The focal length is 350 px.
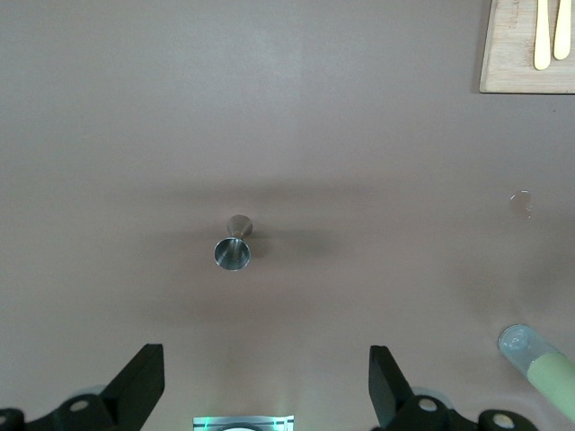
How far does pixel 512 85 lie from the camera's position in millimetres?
509

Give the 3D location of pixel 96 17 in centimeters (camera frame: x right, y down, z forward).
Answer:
(-26.4, -27.4, 46.8)

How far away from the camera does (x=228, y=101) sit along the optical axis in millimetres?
510

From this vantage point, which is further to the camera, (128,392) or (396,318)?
(396,318)

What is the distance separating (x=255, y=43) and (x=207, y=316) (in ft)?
1.471

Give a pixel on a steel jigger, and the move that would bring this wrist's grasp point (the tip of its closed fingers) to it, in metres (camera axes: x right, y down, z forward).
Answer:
(234, 249), offset (-0.064, -0.023, 0.300)

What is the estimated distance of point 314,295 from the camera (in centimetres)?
61.3

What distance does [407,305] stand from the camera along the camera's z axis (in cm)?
63.0

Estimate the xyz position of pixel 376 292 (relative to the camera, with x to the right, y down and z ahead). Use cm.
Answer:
(15.3, 13.0, 61.7)

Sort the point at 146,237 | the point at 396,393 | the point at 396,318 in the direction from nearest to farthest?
the point at 396,393 → the point at 146,237 → the point at 396,318

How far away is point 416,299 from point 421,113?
0.323 metres

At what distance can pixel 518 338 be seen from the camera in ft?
2.075

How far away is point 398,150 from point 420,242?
0.542 feet

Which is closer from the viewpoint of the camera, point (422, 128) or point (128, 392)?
point (128, 392)

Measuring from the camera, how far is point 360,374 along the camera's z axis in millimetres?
668

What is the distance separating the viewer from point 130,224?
555 mm

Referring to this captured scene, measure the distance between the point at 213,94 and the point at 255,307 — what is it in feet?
1.173

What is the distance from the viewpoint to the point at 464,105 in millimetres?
530
